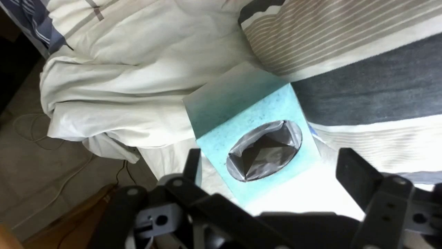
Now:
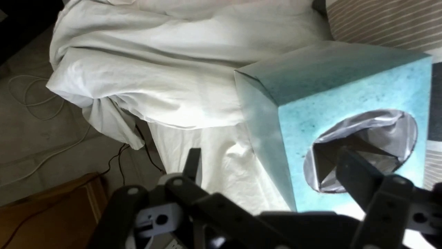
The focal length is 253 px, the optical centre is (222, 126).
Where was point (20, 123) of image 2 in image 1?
[34, 157]
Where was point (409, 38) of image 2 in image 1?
[285, 63]
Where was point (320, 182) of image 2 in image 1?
[245, 175]
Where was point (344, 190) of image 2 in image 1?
[263, 175]
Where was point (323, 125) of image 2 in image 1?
[229, 143]
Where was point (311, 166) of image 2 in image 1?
[233, 167]
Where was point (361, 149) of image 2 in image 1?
[270, 146]
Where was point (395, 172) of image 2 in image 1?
[296, 157]
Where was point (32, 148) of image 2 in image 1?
[50, 176]
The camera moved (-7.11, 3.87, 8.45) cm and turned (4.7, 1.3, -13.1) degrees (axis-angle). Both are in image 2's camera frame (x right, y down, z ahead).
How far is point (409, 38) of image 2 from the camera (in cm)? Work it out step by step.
Same point in image 1: (285, 63)
Lens distortion: small
Corrected for the turn = (285, 63) rotated by (-4.7, -1.3, 13.1) degrees = (288, 100)
Disparity in x = 288 − 409 = -121 px
Pixels from centre = 288 − 222 = 66 px
Depth = (focal length × move right − pixels from centre × move ahead) / disparity = (253 × (-7.11) − 66 × 8.45) / (-121) = (-1798.83 − 557.7) / (-121) = -2356.53 / (-121) = 19.5 cm
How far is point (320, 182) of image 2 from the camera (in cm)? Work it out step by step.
Same point in image 1: (245, 175)
Lens distortion: small
Corrected for the turn = (245, 175) rotated by (-4.7, -1.3, 13.1) degrees = (225, 200)
Disparity in x = 225 − 320 = -95 px
Pixels from centre = 225 − 222 = 3 px
Depth = (focal length × move right − pixels from centre × move ahead) / disparity = (253 × (-7.11) − 3 × 8.45) / (-95) = (-1798.83 − 25.35) / (-95) = -1824.18 / (-95) = 19.2 cm
